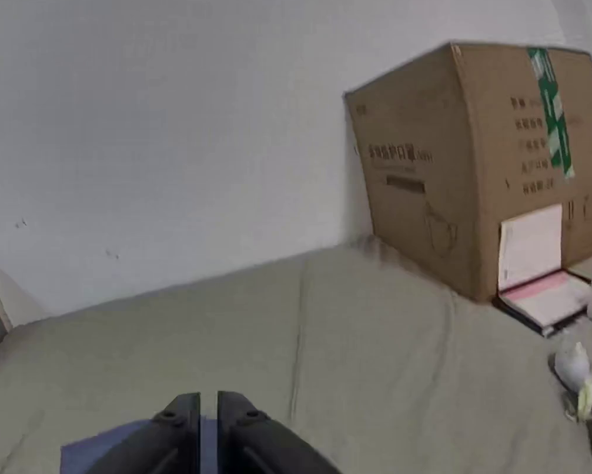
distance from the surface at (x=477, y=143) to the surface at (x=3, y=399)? 115.8 centimetres
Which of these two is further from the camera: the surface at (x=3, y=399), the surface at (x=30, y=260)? the surface at (x=30, y=260)
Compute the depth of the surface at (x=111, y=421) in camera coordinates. 45.3 centimetres
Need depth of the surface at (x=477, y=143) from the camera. 55.8 centimetres
